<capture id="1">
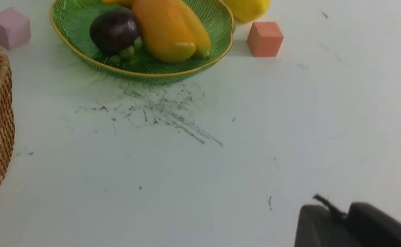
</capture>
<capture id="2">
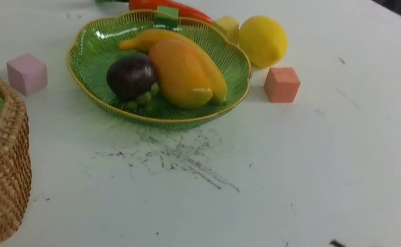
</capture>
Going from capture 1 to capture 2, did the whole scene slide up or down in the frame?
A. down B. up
A.
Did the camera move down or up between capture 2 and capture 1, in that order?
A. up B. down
B.
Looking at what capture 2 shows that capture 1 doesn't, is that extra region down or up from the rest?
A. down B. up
B.
